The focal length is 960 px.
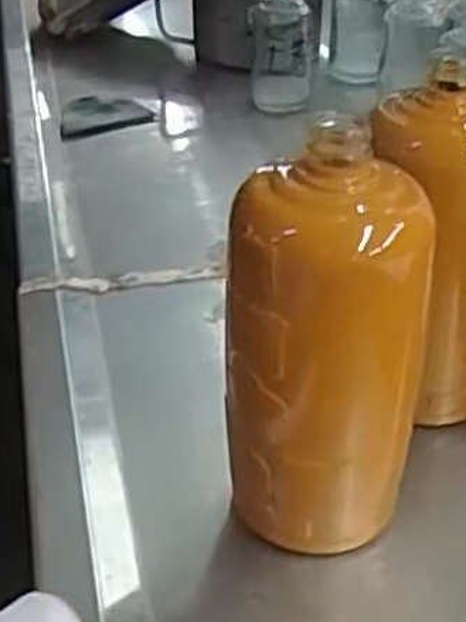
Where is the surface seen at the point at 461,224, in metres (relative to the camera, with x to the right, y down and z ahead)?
(0.105, -0.040, 0.436)

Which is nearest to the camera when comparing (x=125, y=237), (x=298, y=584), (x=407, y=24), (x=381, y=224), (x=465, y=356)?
(x=381, y=224)

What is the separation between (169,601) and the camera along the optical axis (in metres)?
0.518

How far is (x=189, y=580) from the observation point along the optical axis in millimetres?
522

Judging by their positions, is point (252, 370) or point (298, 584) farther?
point (298, 584)

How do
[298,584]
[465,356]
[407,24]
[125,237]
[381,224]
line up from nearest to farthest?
[381,224] < [298,584] < [465,356] < [125,237] < [407,24]

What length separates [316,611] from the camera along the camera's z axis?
1.368 feet

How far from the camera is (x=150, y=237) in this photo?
72.7 cm

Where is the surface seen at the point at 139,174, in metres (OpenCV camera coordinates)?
(-0.075, -0.109, 0.768)

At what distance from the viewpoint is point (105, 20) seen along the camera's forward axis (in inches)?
40.15

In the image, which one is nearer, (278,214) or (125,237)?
(278,214)

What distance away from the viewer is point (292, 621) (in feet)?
1.357

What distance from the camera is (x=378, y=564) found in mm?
432

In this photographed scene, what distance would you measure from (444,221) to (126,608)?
0.826 feet

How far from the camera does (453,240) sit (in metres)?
0.440

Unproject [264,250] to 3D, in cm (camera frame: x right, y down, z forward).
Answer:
(1.2, -2.3, 36.4)

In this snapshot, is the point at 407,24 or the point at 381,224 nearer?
the point at 381,224

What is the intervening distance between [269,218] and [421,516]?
6.70 inches

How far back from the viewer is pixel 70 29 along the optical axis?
1005 mm

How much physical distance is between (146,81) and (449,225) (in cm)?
55.3

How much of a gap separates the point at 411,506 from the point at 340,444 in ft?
0.242

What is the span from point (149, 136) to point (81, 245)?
133 mm
